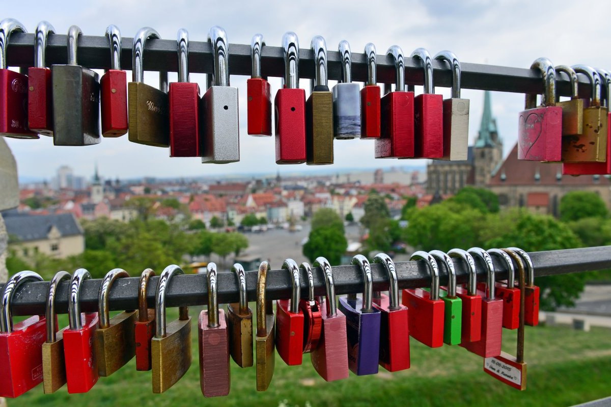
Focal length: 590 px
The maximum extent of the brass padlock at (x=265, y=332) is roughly 7 centimetres.
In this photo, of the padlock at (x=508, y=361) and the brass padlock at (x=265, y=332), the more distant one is the padlock.
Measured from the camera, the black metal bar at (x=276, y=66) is 35 centimetres away.
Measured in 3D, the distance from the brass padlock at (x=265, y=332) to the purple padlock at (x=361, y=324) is 6 centimetres.
